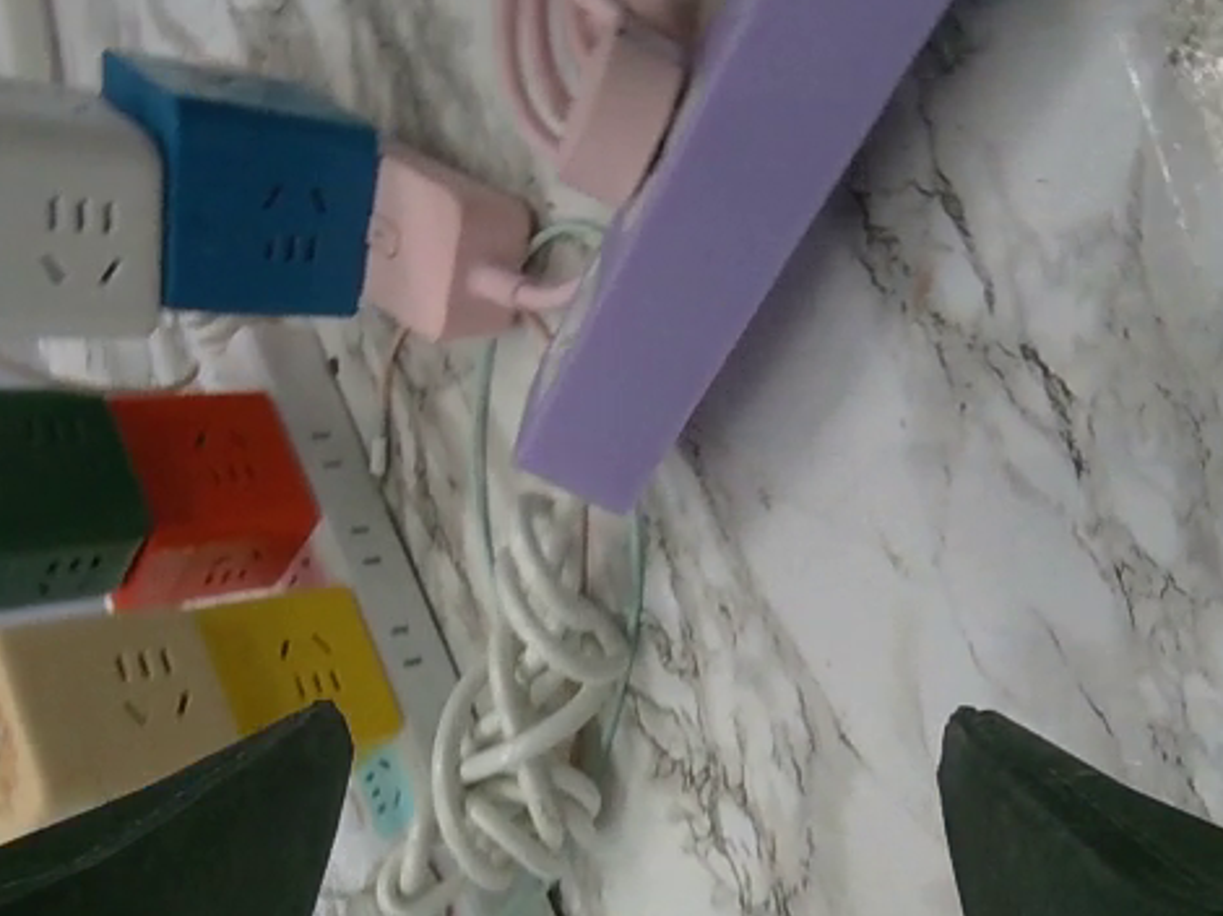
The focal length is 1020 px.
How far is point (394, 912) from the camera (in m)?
0.312
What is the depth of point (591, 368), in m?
0.225
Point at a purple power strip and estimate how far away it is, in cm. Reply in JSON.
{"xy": [807, 53], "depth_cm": 18.4}
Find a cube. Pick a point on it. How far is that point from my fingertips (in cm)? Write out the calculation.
Where the fingertips would meet: at (647, 739), depth ≈ 14.9 cm
Cube: at (271, 170), depth ≈ 28.6 cm
Forward = object depth - fingertip depth = 28.6 - 14.9 = 13.7 cm
Right of the fingertips ≈ -11.2 cm
Down from the fingertips ≈ -14.3 cm
Distance = sqrt(forward^2 + right^2 + down^2) = sqrt(13.7^2 + (-11.2)^2 + (-14.3)^2) = 22.8 cm
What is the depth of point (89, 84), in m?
0.521
